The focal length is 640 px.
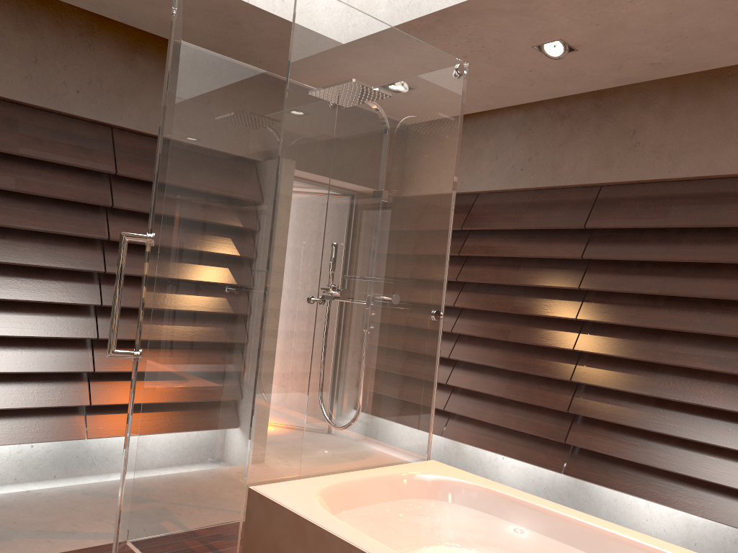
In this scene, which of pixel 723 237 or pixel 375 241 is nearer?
pixel 375 241

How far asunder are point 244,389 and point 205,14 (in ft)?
6.23

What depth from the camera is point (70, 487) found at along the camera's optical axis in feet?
11.1

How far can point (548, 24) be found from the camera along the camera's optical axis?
2.97 meters

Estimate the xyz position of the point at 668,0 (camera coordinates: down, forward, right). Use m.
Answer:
(-1.14, 2.64, 1.24)

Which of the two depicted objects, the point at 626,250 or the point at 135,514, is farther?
the point at 626,250

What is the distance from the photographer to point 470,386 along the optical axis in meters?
4.48

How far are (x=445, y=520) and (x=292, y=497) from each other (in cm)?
56

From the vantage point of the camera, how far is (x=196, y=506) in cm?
297

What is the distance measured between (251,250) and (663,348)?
2.32 meters

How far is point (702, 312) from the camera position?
344 centimetres

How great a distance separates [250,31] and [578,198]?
2.25 m

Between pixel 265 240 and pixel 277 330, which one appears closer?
pixel 277 330

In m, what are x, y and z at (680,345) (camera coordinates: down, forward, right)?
(0.38, 3.50, 1.71)

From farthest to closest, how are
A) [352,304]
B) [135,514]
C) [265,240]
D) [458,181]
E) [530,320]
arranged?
[458,181] > [530,320] > [265,240] > [135,514] > [352,304]

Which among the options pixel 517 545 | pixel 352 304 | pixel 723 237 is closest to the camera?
pixel 517 545

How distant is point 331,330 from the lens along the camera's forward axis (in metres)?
2.32

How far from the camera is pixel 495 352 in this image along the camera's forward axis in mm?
4400

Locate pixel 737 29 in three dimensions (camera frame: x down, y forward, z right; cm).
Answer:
(-110, 284, 164)

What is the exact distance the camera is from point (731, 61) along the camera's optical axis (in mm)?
3177

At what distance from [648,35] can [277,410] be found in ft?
7.88

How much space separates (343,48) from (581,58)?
5.30 ft

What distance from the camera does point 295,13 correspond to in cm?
215
